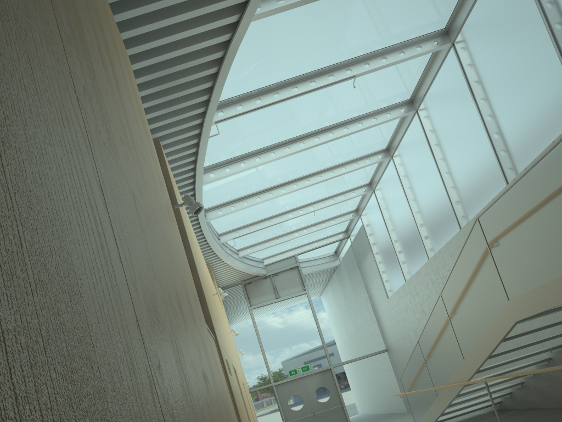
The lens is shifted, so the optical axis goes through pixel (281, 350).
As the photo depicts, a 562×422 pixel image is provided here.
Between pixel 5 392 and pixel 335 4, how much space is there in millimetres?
7195

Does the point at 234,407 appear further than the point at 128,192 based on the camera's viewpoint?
Yes

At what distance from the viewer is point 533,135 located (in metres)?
6.25

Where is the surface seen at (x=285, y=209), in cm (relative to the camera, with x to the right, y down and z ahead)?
(11, -364, 1201)

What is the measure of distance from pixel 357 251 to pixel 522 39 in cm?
940

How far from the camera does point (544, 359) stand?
7.24 m

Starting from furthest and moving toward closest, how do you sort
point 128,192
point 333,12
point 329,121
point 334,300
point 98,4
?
point 334,300 → point 329,121 → point 333,12 → point 98,4 → point 128,192

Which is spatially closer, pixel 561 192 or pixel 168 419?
pixel 168 419

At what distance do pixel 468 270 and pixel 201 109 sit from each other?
4051 millimetres

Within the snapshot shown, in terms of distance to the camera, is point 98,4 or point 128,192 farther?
point 98,4

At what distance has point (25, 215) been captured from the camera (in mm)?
546

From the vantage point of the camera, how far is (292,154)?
885 cm

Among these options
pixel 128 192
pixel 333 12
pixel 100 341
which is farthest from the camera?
pixel 333 12

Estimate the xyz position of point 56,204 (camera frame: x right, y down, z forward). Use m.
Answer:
(-0.33, -0.21, 0.68)

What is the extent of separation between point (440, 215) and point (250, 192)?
4080 millimetres

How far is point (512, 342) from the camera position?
26.5 feet

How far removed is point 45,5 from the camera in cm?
102

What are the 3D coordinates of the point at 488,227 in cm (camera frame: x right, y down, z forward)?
(228, -135, 512)

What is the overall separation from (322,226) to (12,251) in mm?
14100

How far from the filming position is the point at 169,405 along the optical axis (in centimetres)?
108

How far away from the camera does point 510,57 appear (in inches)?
246

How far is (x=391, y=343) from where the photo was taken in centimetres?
1467

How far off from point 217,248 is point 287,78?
4.90m
